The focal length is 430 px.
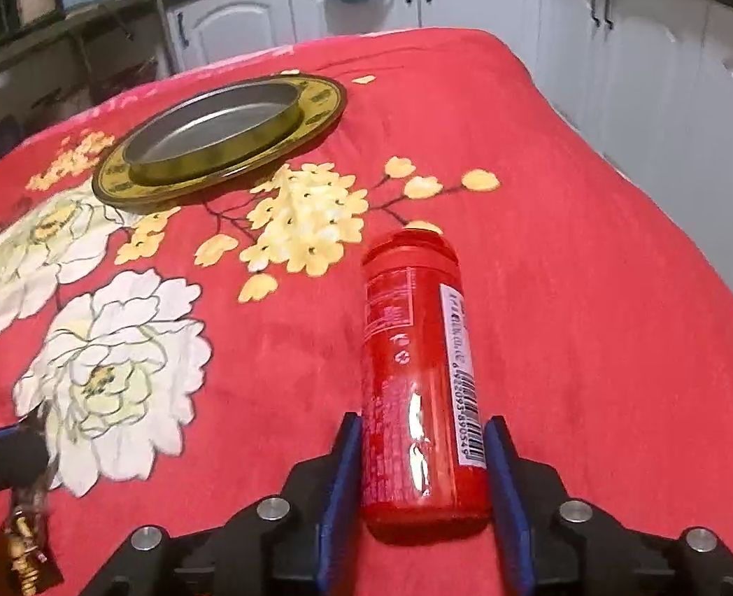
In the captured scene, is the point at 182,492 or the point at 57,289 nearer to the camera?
the point at 182,492

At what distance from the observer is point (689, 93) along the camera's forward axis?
1.835ft

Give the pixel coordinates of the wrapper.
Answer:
(29,552)

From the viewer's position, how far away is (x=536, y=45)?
119.1 cm

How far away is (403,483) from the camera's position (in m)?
0.095

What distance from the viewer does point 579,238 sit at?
0.160m

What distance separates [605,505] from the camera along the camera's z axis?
0.093 m

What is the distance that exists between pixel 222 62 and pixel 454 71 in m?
0.423

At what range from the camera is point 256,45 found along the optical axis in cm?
122.3

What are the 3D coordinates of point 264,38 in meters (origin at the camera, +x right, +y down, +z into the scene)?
(-0.365, -0.857, 1.210)

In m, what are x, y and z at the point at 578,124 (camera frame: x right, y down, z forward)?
(0.605, -0.527, 1.083)

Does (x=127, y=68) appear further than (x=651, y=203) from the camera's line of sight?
Yes

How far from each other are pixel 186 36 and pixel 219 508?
1.551 meters

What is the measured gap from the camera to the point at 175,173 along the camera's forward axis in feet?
0.778

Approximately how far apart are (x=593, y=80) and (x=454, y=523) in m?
1.197

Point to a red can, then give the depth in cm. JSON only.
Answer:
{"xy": [420, 373], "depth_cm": 11.2}

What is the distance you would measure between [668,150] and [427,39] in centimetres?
63.0

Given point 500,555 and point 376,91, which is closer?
point 500,555

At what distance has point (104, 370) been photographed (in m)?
0.152
